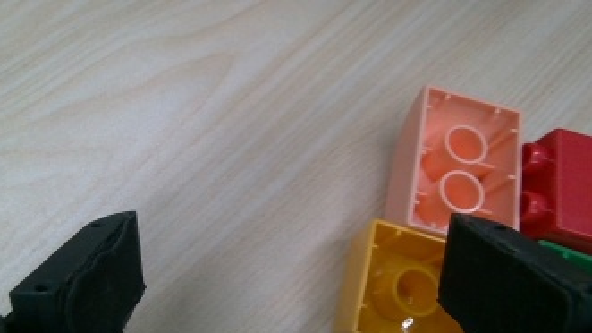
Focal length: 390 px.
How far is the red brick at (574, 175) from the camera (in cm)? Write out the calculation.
Physical size ≈ 3.3 cm
Edge pixels: (574, 133), (574, 247)
Size in pixels = 247 − 133 = 114 px
Distance = focal length × physical size / size in pixels = 390 × 3.3 / 114 = 11.3 cm
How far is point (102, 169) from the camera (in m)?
0.129
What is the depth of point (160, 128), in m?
0.135
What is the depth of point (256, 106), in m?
0.141
